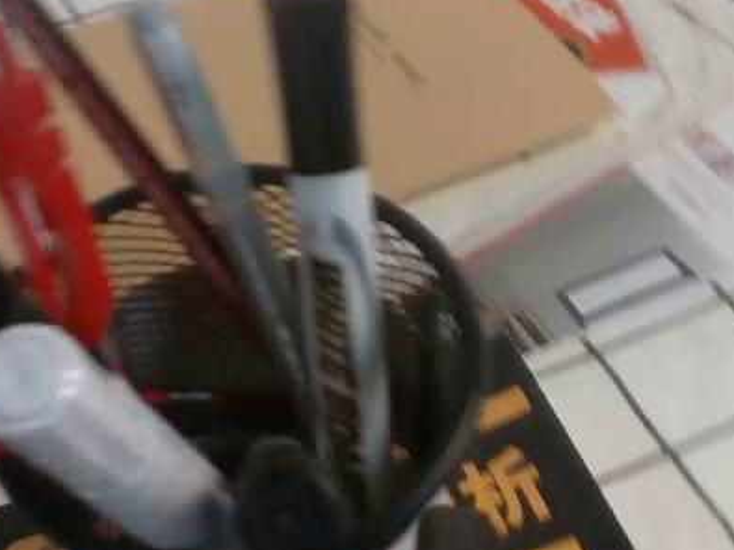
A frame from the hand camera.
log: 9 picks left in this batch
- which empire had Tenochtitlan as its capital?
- The Aztec Empire
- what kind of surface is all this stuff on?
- It's a cluttered tabletop with a white surface marked by dark grid lines.
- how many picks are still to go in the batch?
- There are 9 picks left.
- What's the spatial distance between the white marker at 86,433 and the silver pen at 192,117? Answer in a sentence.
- That's roughly 3.2 inches.
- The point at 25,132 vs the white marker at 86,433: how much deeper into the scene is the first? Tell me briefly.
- 1.8 inches more distance.
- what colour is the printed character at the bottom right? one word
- Yellow
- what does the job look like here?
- Probably picking or placing pens in a holder
